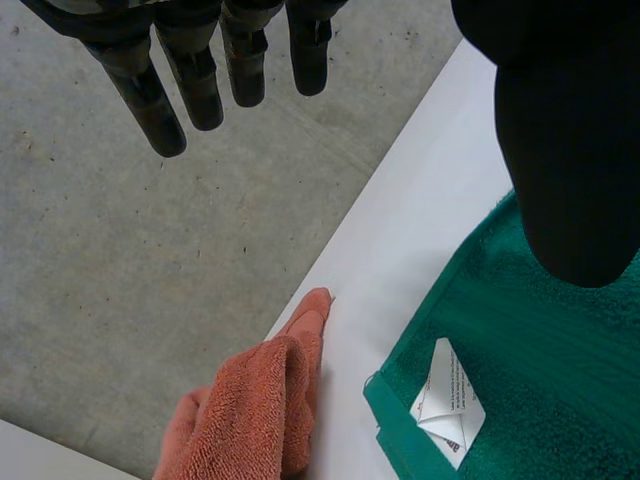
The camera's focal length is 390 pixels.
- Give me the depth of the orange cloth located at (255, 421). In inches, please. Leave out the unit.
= 9.3
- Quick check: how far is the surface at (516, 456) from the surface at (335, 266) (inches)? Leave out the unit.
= 14.0
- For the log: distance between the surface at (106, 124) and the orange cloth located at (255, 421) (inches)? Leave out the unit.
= 18.1
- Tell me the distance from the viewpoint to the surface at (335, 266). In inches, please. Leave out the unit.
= 19.7
